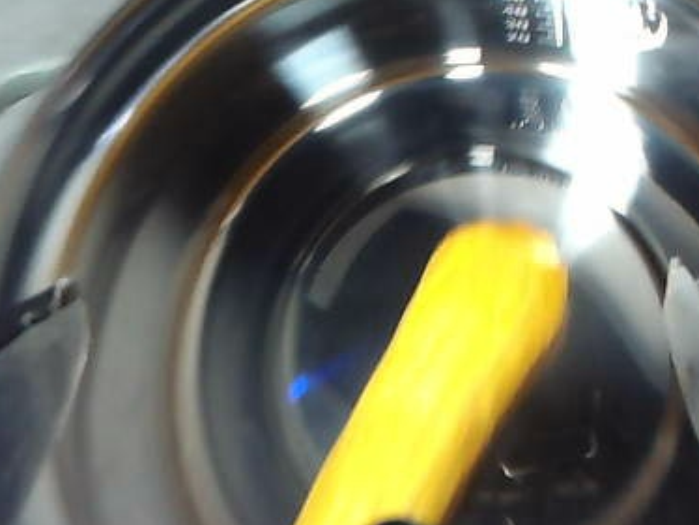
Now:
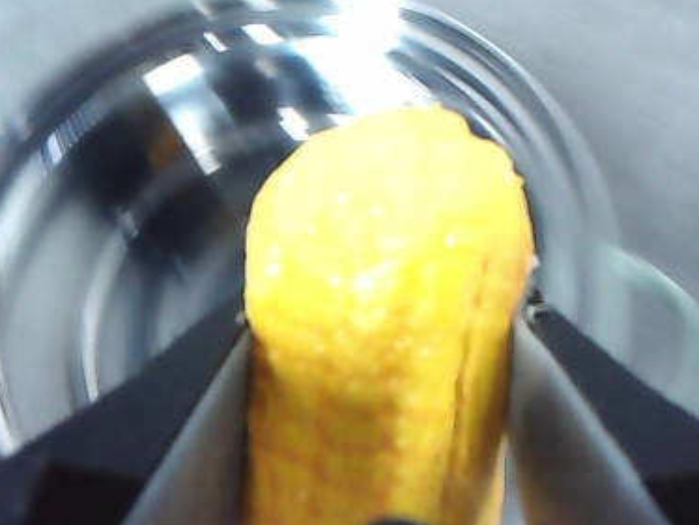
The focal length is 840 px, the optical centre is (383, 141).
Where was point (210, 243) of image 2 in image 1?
[344, 227]
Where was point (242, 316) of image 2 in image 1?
moved
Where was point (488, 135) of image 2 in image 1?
out of view
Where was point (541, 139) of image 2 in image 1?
out of view
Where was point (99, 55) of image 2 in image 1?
out of view
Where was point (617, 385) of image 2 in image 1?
on the gripper
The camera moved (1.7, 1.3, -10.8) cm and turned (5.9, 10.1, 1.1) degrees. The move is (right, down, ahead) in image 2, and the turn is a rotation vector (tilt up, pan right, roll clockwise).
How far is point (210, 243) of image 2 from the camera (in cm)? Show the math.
In image 1: (344, 227)
Lens distortion: small
Without the rotation = (344, 227) rotated by (-5.9, -10.1, -1.1) degrees = (193, 321)
Shift in y = 321 − 243 = 78 px
Pixels from centre = 321 − 141 = 180 px
Depth = (focal length × move down − pixels from centre × move ahead) / shift = (840 × 1.3 − 180 × (-10.8)) / 78 = (1092 − (-1944)) / 78 = 3036 / 78 = 38.9 cm
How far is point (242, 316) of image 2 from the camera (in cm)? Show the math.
In image 1: it moved, so can't triangulate
Depth by eye ≈ 12.0 cm
